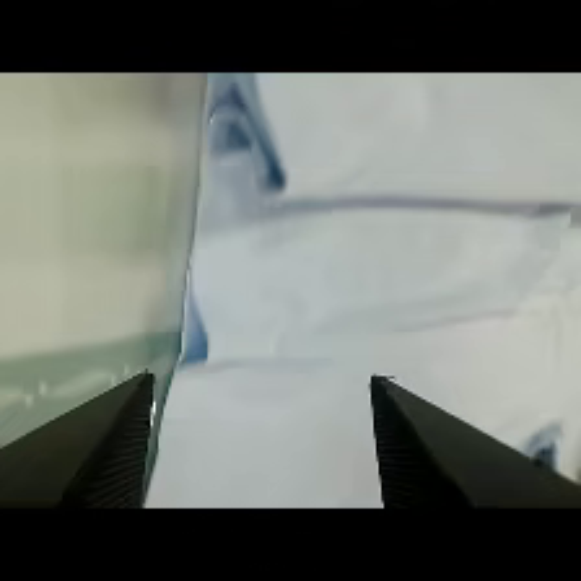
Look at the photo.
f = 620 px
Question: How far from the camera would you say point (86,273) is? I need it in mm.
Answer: 238 millimetres.

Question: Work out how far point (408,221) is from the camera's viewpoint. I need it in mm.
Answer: 349 millimetres.

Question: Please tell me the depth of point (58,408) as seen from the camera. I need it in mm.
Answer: 251 millimetres.

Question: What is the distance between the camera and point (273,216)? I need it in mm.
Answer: 286 millimetres.

